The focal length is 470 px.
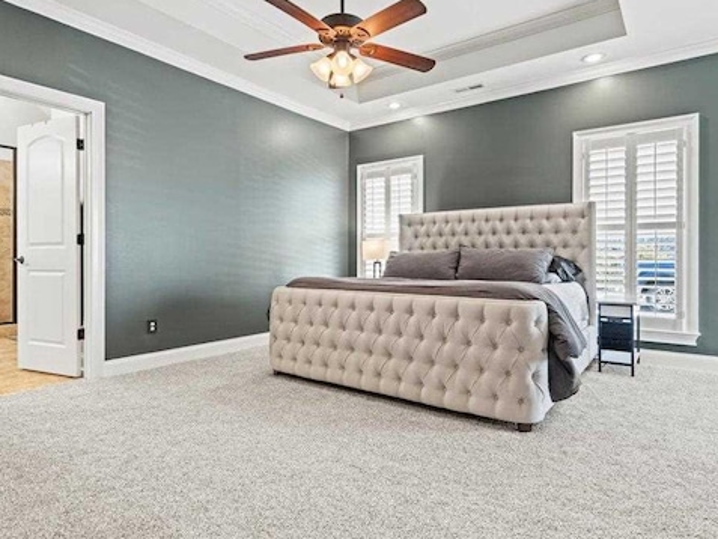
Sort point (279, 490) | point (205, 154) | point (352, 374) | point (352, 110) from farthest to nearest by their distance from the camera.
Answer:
point (352, 110) → point (205, 154) → point (352, 374) → point (279, 490)

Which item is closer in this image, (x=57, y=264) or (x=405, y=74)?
(x=57, y=264)

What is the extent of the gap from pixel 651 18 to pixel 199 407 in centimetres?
438

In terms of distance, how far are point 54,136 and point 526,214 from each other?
449 centimetres

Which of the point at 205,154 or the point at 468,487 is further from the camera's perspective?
the point at 205,154

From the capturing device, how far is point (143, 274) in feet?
13.6

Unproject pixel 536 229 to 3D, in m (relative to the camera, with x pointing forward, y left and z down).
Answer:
(4.85, -1.81, -0.41)

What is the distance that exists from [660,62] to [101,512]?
5277 millimetres

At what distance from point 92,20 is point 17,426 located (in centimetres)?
305

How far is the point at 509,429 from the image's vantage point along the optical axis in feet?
8.85

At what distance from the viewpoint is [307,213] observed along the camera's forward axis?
5.90 metres

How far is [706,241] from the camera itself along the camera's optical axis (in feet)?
13.5

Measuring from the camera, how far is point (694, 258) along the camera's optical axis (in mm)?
4153

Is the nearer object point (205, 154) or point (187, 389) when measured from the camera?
point (187, 389)

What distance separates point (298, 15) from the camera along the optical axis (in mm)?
2688

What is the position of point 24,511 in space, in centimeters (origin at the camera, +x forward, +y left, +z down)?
(177, 126, 91)

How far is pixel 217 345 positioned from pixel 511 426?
3.09 metres

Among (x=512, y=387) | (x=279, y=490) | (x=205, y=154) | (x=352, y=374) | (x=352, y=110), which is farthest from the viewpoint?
(x=352, y=110)

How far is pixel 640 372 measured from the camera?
406 centimetres

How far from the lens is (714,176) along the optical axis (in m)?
4.07

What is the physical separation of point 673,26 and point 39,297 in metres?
5.76

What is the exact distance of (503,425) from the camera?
2774 mm

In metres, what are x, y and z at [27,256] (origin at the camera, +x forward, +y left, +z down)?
(4.19, 2.99, -0.12)
